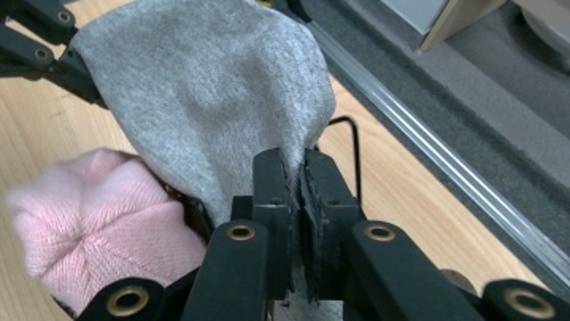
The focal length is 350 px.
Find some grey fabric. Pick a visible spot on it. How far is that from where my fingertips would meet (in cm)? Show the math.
Where the fingertips would meet: pixel (288, 175), depth ≈ 11.2 cm
Grey fabric: pixel (207, 65), depth ≈ 14.6 cm
Forward = object depth - fingertip depth = 14.6 - 11.2 = 3.4 cm
Right of the fingertips ≈ -3.2 cm
Down from the fingertips ≈ -4.4 cm
Distance = sqrt(forward^2 + right^2 + down^2) = sqrt(3.4^2 + (-3.2)^2 + (-4.4)^2) = 6.4 cm
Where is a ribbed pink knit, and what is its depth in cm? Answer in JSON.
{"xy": [103, 231], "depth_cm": 12.6}
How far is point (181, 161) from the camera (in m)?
0.147
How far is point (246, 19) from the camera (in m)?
0.148
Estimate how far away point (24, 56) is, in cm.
14.5
